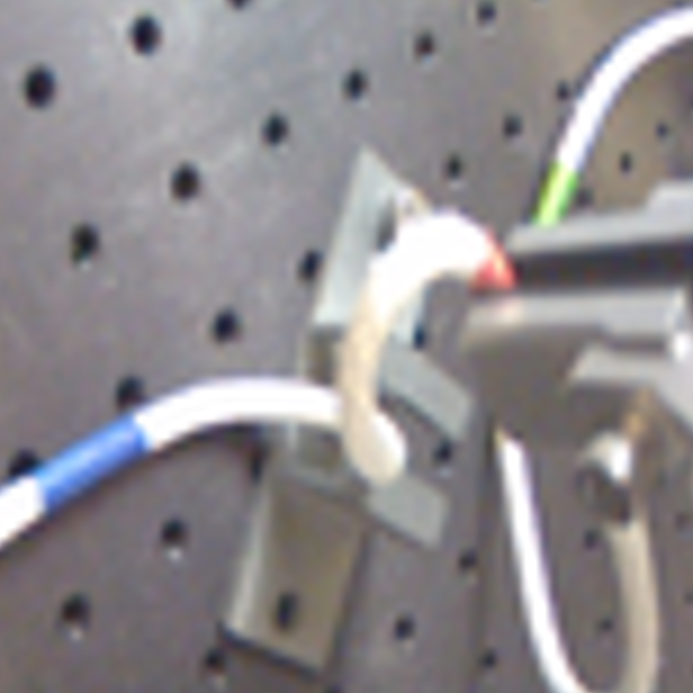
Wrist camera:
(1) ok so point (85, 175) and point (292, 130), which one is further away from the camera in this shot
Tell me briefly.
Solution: Of point (85, 175) and point (292, 130), the one with the larger depth is point (292, 130).
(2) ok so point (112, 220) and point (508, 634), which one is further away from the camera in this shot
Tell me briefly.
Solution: Of point (112, 220) and point (508, 634), the one with the larger depth is point (508, 634).
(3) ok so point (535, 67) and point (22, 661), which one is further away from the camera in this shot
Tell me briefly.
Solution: Of point (535, 67) and point (22, 661), the one with the larger depth is point (535, 67).
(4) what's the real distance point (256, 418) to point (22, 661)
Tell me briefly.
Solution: Point (22, 661) lies at a distance from point (256, 418) of about 2.5 in.
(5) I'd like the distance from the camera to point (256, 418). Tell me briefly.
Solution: Measured from the camera, point (256, 418) is 8.0 in away.
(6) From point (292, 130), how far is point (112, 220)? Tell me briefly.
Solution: The 3D distance between point (292, 130) and point (112, 220) comes to 1.8 in.
